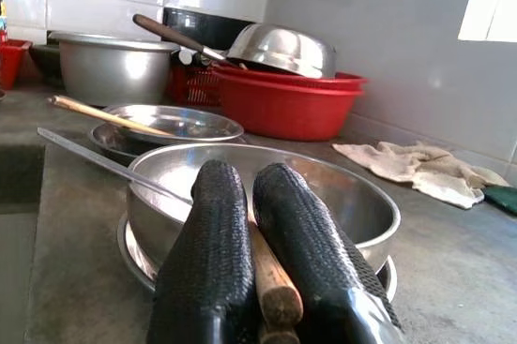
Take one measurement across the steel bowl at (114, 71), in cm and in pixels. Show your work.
Physical size ≈ 19.4 cm
Endpoints: (61, 66), (168, 77)
Size in the image = √((168 - 61)² + (77 - 66)²) = 108 px
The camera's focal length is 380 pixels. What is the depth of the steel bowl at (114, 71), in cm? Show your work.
Distance from the camera = focal length · physical size / size in the image = 380 · 19.4 / 108 = 68.3 cm
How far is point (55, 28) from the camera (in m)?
0.932
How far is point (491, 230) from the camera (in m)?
0.373
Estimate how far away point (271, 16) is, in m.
1.067
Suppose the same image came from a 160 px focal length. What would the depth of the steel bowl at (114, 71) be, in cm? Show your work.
Distance from the camera = focal length · physical size / size in the image = 160 · 19.4 / 108 = 28.7 cm
